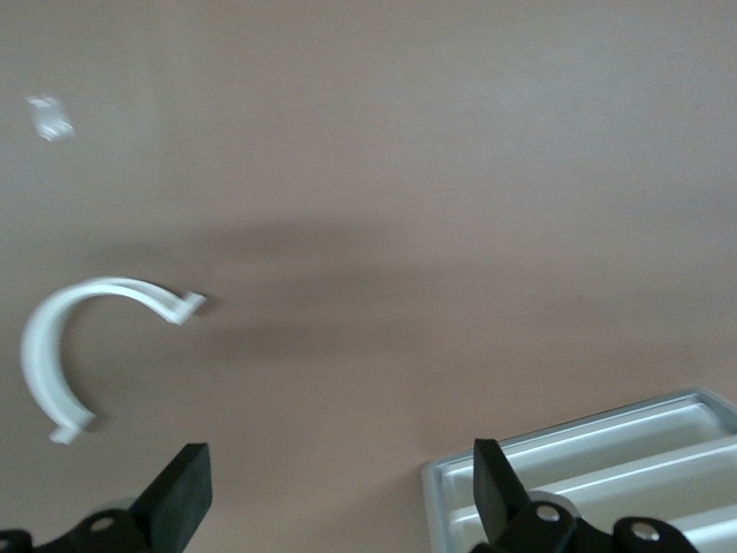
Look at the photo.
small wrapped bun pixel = no small wrapped bun visible
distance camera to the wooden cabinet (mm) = not in frame
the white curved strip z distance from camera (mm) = 407
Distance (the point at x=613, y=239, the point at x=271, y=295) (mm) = 318
